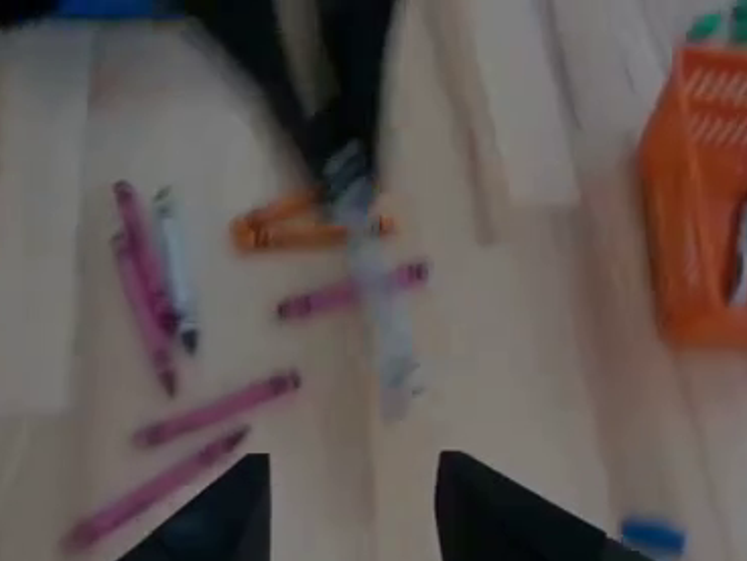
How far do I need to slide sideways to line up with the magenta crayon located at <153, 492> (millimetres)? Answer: 71 mm to the left, roughly.
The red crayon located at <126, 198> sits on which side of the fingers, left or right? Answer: Confirmed: left.
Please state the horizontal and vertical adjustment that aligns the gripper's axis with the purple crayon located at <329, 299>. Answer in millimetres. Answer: It's 10 mm to the right and 29 mm down in the gripper's frame.
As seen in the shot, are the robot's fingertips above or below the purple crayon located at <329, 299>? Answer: In the shot, the robot's fingertips are below the purple crayon located at <329, 299>.
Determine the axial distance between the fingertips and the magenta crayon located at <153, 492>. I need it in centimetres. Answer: The magenta crayon located at <153, 492>: 16.0 cm.
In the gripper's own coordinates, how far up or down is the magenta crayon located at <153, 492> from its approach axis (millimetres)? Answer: The gripper should go 100 mm down.
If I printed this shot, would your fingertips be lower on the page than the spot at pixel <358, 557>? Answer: No.
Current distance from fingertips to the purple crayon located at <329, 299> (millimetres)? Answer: Around 225 mm, I'd say.
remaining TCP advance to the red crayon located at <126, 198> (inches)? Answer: 10.3 in or so.
